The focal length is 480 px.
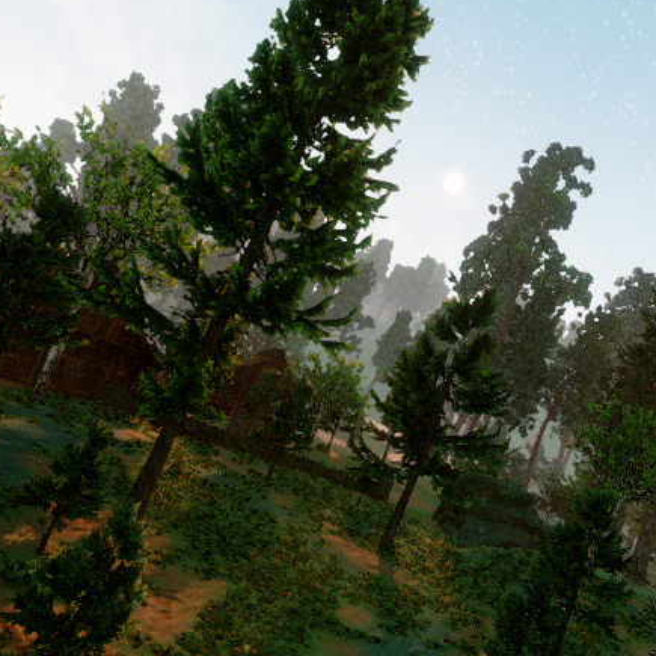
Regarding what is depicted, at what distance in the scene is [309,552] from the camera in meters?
20.2

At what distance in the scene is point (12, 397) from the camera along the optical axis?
22295mm

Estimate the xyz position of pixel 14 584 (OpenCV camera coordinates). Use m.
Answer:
(-7.11, 5.86, 10.81)

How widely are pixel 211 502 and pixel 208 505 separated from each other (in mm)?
361

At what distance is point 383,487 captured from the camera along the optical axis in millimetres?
35730

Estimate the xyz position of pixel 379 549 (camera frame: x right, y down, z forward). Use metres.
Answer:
(2.59, 11.14, 23.17)

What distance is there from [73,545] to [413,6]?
1953 cm

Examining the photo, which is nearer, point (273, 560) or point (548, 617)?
point (548, 617)

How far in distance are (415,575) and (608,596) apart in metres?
8.82

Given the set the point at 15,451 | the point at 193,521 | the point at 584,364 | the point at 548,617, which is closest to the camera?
the point at 548,617

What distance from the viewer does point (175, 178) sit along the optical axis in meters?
14.8

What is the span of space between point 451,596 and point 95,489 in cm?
1560

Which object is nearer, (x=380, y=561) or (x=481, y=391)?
(x=380, y=561)

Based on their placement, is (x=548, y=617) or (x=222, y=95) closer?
(x=548, y=617)

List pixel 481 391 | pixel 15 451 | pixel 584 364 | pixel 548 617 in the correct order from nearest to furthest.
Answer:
1. pixel 548 617
2. pixel 15 451
3. pixel 481 391
4. pixel 584 364

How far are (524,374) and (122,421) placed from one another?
166 feet

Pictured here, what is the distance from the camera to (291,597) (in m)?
16.2

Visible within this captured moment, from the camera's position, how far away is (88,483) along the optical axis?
1302 centimetres

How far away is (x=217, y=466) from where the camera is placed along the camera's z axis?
25.7 metres

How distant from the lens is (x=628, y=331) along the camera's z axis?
2958 inches

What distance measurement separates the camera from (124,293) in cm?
1519

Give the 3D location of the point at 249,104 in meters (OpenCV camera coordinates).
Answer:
(-2.53, -7.24, 16.65)

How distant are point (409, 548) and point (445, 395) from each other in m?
8.49
